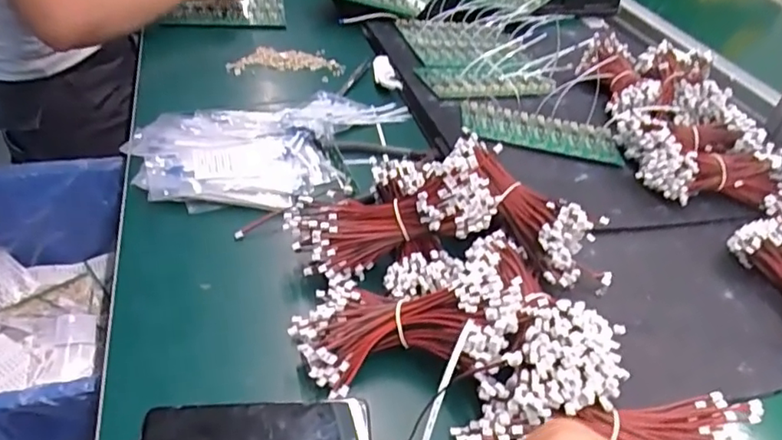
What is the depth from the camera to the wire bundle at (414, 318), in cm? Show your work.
Opposite edges: (302, 356), (532, 271)
Real size parallel to the image plane ≈ 19.6 cm
Size in pixels = √((532 - 302)² + (356 - 271)²) = 245 px
Focal length ≈ 570 px
Depth = focal length × real size / size in pixels = 570 × 19.6 / 245 = 45.6 cm
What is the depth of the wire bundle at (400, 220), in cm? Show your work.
Opposite edges: (293, 250), (484, 199)
Real size parallel to the image plane ≈ 18.1 cm
Size in pixels = √((484 - 293)² + (250 - 199)²) = 198 px
Depth = focal length × real size / size in pixels = 570 × 18.1 / 198 = 52.1 cm
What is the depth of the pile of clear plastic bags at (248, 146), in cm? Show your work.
Opposite edges: (121, 150), (408, 111)
Real size parallel to the image plane ≈ 33.8 cm
Size in pixels = √((408 - 121)² + (150 - 111)²) = 290 px
Depth = focal length × real size / size in pixels = 570 × 33.8 / 290 = 66.4 cm
